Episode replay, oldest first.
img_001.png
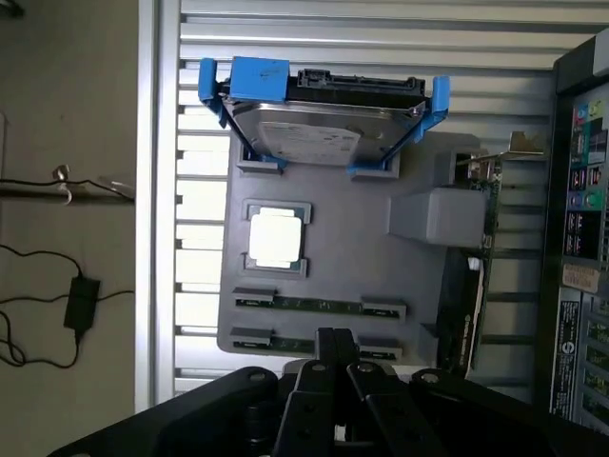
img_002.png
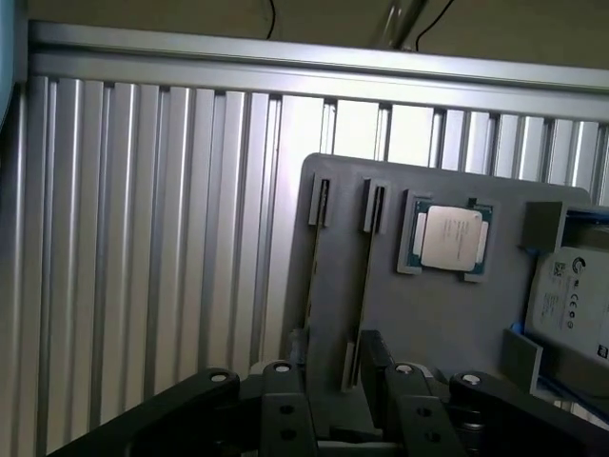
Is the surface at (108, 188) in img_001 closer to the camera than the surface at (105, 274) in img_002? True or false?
False.
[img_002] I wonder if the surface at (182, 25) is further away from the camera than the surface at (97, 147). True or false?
True.
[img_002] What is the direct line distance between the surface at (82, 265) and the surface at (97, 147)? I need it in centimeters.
8.5 cm.
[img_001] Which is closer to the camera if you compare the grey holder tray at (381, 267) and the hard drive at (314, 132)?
The hard drive.
